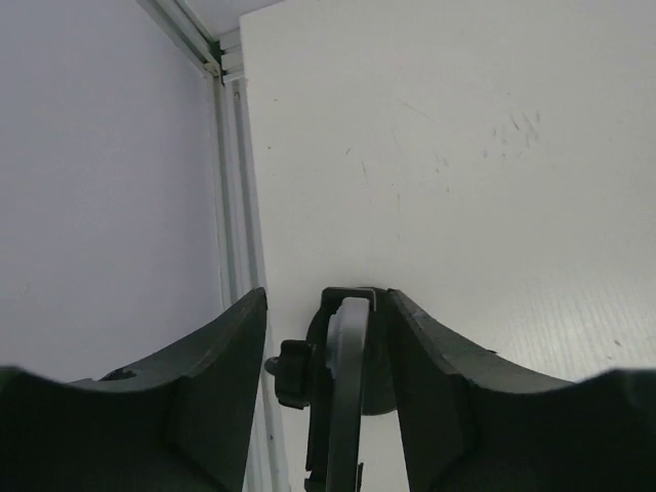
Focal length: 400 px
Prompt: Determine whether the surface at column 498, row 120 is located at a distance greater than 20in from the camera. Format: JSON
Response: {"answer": false}

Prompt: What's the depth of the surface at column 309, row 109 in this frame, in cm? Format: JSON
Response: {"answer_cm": 43.1}

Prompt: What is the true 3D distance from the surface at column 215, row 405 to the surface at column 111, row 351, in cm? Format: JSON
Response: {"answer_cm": 26.4}

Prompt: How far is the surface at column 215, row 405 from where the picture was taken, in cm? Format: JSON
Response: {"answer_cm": 8.5}

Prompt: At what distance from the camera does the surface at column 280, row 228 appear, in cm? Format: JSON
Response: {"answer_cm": 41.5}

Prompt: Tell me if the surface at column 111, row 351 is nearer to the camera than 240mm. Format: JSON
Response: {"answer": false}

